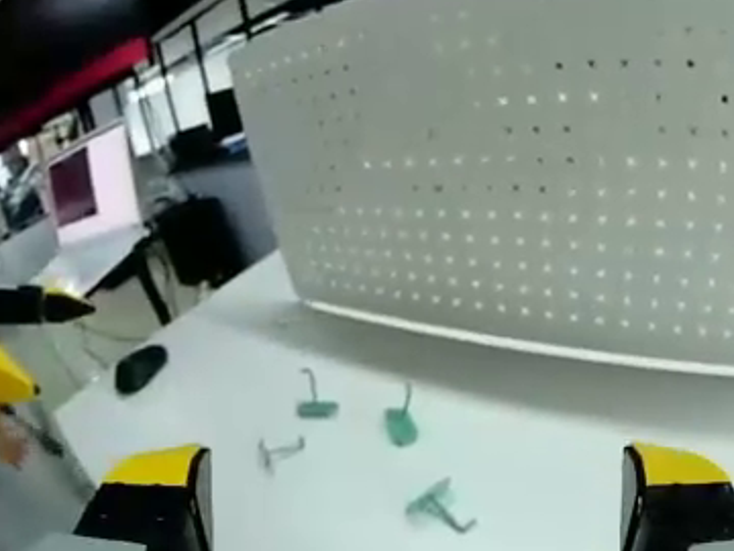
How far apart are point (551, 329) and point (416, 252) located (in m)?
0.162

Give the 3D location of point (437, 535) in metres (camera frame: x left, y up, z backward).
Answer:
(-0.046, -0.193, -0.275)

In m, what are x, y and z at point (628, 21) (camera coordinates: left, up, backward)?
(-0.182, 0.181, -0.226)

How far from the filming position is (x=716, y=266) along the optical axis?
0.268 metres

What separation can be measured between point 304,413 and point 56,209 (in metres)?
0.881

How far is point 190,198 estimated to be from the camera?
107.28 inches

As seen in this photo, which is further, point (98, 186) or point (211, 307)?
point (98, 186)

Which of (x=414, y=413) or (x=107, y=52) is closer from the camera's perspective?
(x=414, y=413)

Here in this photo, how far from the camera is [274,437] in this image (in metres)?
0.407

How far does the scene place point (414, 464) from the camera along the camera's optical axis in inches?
13.49

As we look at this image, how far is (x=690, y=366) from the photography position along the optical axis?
32.3 centimetres

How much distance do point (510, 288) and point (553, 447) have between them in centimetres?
16.2

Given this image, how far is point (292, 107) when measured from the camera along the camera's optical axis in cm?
45.9

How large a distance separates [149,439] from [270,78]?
1.447ft

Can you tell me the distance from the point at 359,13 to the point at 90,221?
2.619ft

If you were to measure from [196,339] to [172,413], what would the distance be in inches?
6.36

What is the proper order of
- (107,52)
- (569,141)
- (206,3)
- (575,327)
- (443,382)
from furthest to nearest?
1. (206,3)
2. (107,52)
3. (443,382)
4. (575,327)
5. (569,141)

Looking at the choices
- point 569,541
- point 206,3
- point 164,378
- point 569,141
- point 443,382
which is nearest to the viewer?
point 569,541

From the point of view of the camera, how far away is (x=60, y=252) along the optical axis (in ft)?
2.817

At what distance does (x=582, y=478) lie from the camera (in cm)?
27.8

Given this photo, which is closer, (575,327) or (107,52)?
(575,327)

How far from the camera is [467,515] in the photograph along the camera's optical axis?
0.932 ft

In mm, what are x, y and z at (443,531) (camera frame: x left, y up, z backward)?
(-51, -191, -276)
